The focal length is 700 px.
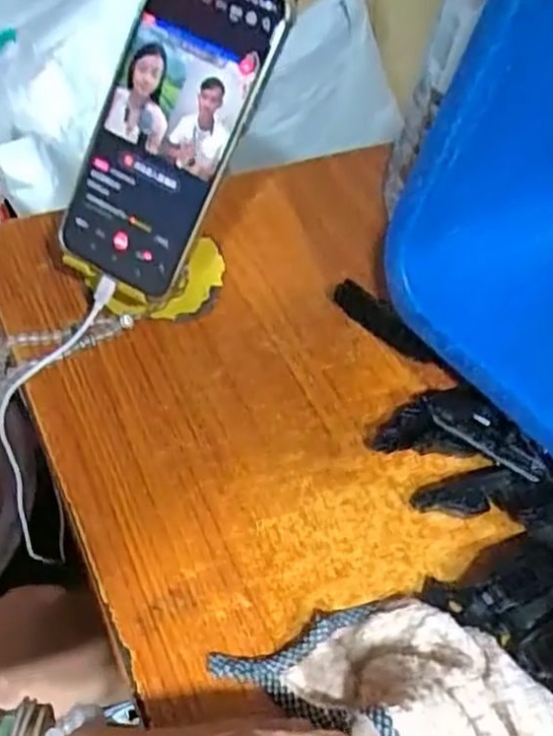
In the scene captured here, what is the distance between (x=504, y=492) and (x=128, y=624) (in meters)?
0.214

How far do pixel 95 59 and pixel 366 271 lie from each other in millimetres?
442

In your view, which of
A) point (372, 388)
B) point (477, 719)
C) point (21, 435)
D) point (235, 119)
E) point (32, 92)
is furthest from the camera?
point (32, 92)

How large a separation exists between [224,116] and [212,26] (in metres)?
0.052

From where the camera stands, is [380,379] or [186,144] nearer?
[186,144]

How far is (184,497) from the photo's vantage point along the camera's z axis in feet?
1.234

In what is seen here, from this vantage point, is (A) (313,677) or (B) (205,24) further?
(B) (205,24)

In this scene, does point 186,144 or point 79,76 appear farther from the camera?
point 79,76

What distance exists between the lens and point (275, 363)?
45.0 cm

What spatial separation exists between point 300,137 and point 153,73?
379mm

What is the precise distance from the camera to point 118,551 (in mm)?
351

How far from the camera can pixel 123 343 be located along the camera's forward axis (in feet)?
1.434

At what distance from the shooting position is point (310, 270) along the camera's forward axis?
0.523 meters

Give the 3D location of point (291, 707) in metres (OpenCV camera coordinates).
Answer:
(0.007, 0.154, 0.303)

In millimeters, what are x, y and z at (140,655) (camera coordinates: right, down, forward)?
(-64, 137, 314)

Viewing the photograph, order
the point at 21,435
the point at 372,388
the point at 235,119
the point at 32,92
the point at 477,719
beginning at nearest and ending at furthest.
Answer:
1. the point at 477,719
2. the point at 235,119
3. the point at 372,388
4. the point at 21,435
5. the point at 32,92

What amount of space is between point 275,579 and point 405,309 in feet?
0.585

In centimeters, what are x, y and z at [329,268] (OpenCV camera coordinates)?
(3.5, -6.7, 51.7)

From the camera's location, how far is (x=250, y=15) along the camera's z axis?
0.395 m

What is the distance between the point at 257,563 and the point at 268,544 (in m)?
0.013

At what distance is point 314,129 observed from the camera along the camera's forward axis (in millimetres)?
785

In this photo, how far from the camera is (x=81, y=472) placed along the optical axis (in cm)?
37.9

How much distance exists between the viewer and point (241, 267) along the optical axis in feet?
1.684
